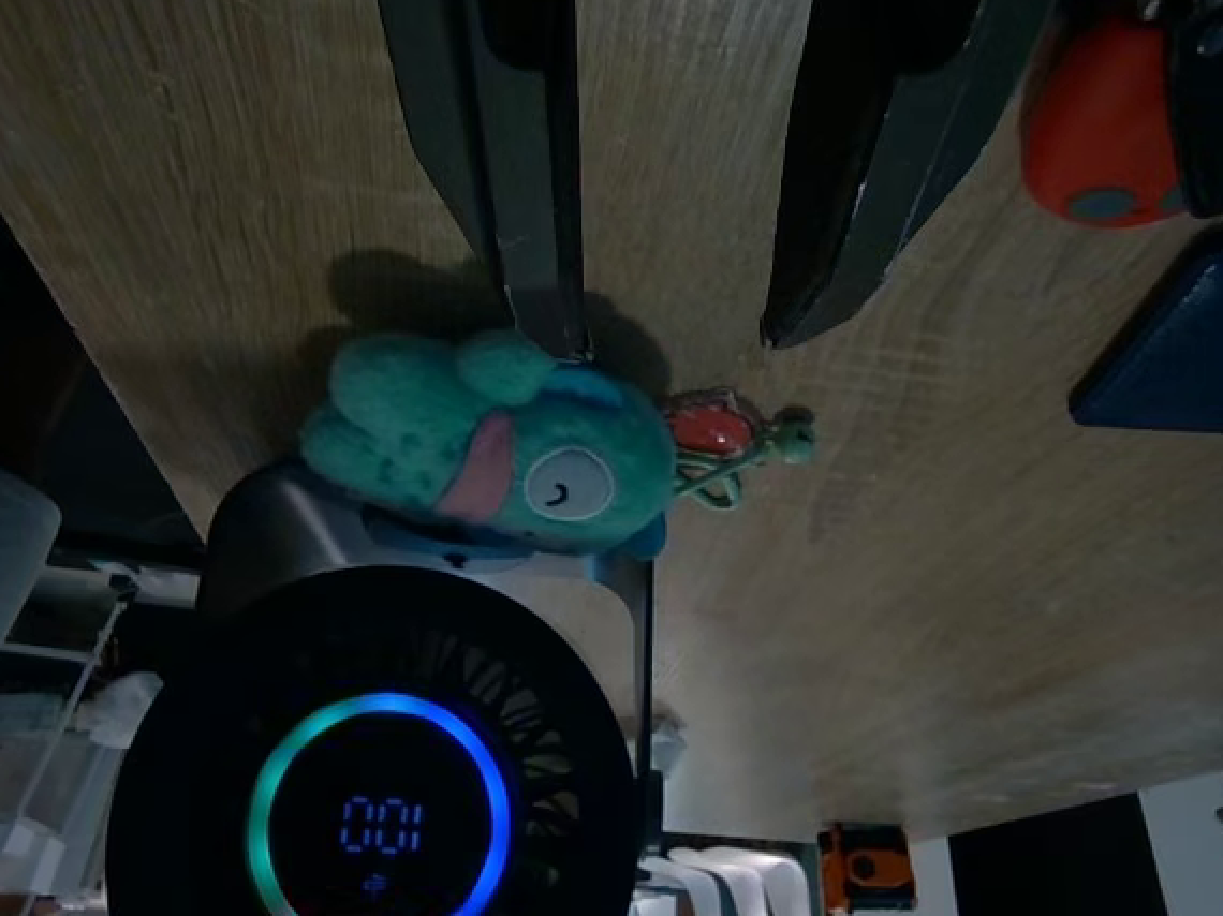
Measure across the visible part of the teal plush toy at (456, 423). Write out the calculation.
Physical size ≈ 9.4 cm
Edge pixels: (330, 395), (673, 473)
Size in pixels = sqrt((673 - 330)^2 + (473 - 395)^2) = 352 px
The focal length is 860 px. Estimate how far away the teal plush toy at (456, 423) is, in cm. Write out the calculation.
Depth = focal length * physical size / size in pixels = 860 * 9.4 / 352 = 23.0 cm
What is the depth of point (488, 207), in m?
0.08
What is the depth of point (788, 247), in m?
0.10
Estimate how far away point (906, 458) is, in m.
0.29
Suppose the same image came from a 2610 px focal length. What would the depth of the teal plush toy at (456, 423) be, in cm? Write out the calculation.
Depth = focal length * physical size / size in pixels = 2610 * 9.4 / 352 = 69.7 cm
